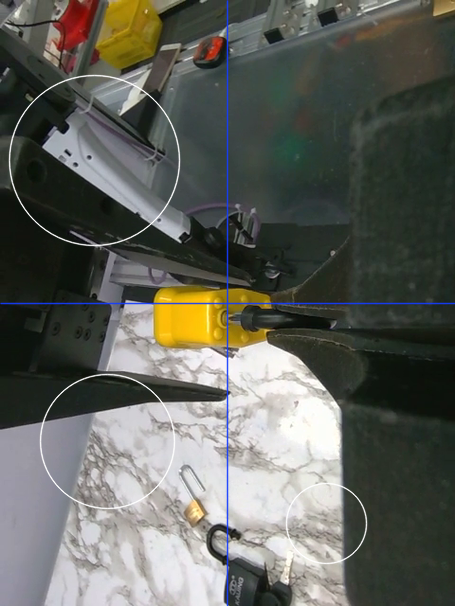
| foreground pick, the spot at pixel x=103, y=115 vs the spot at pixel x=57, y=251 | the spot at pixel x=57, y=251 |
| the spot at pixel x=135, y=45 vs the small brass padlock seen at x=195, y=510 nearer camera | the small brass padlock seen at x=195, y=510 |
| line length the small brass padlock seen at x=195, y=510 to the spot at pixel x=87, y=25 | 1393 mm |
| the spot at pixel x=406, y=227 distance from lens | 30 mm |
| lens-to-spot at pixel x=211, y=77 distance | 798 mm |
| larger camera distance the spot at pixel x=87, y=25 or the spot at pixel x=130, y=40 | the spot at pixel x=130, y=40 |
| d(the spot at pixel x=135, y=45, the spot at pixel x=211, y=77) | 2186 mm |
